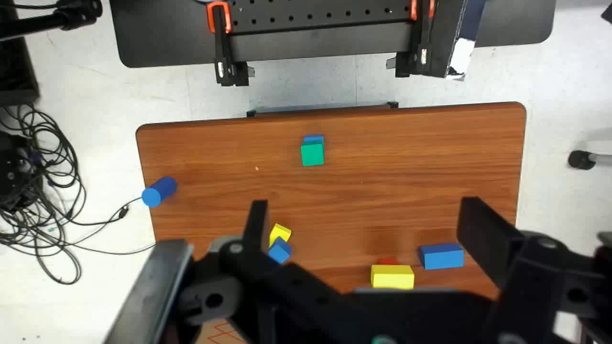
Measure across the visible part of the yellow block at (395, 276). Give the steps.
True size ≈ 6.5 cm
Edge pixels: (370, 276), (414, 277)
Size in the image = sqrt((414 - 370)^2 + (277 - 276)^2) = 44 px
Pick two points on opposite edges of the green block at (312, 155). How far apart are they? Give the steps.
True size ≈ 3.3 cm
Edge pixels: (311, 141), (313, 165)
Size in the image = sqrt((313 - 311)^2 + (165 - 141)^2) = 24 px
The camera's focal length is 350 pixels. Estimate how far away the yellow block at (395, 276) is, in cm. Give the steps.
Distance = focal length * true size / size in the image = 350 * 6.5 / 44 = 51.7 cm
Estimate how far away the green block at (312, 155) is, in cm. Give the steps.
Distance = focal length * true size / size in the image = 350 * 3.3 / 24 = 48.1 cm
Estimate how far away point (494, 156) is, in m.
0.534
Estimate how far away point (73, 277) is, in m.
1.627
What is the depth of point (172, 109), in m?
1.351
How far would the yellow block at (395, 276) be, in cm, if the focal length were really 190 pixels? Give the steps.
Distance = focal length * true size / size in the image = 190 * 6.5 / 44 = 28.1 cm
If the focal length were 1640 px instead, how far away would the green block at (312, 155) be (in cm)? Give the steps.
Distance = focal length * true size / size in the image = 1640 * 3.3 / 24 = 225.5 cm
